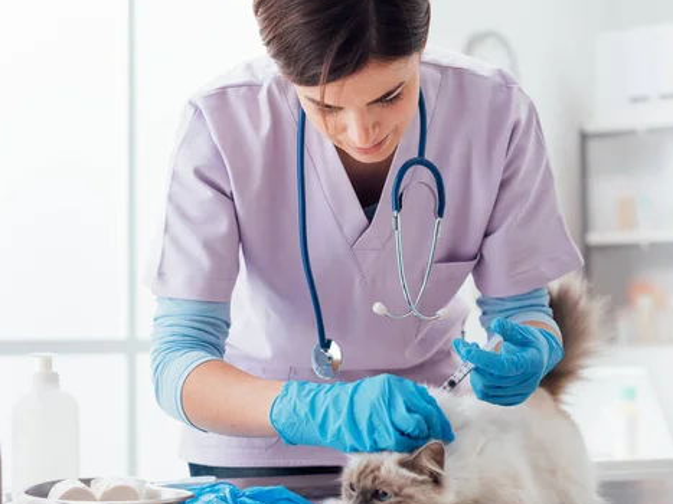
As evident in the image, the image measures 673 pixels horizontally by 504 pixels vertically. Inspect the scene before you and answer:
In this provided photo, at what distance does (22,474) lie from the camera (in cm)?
143

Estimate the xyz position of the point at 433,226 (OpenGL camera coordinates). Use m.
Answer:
(0.14, 0.04, -1.46)

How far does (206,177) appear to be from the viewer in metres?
1.41

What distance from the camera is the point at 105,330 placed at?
2.82m

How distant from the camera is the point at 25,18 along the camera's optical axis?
8.41ft

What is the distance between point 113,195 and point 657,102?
7.68 ft

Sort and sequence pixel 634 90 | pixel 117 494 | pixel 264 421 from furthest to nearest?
pixel 634 90 > pixel 264 421 > pixel 117 494

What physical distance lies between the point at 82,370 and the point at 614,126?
246 cm

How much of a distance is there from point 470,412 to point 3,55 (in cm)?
176

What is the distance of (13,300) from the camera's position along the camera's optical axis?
2549mm

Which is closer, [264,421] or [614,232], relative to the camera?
[264,421]

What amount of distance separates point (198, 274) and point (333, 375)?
23cm

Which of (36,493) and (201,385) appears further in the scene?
(201,385)

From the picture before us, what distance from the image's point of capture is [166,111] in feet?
9.59

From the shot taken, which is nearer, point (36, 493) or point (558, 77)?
point (36, 493)

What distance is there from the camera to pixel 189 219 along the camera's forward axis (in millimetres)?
1403

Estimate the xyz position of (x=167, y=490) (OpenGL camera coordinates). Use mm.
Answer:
(-179, -253, -1047)

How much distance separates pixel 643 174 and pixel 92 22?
2.42m

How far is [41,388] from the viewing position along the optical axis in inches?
56.3

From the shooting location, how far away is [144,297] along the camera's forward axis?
2.86m

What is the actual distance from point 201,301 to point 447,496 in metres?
0.46

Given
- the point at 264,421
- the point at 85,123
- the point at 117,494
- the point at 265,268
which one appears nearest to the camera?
the point at 117,494

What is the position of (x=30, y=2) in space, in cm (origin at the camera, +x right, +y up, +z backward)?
(-79, 65, -258)
